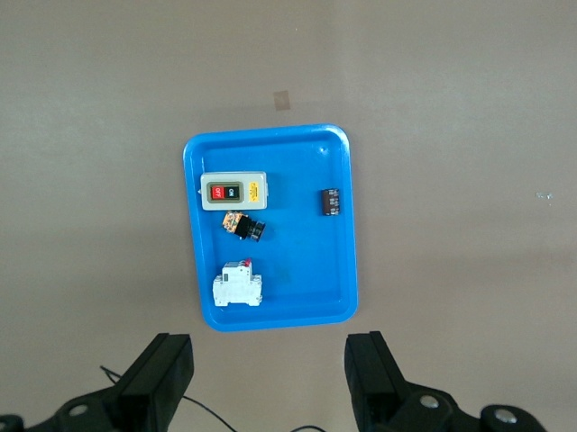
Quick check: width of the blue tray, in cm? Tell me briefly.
Maybe 26.6 cm.

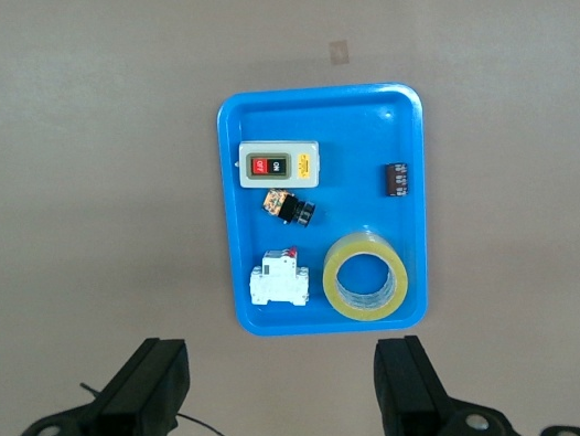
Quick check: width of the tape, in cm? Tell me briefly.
Maybe 11.0 cm.

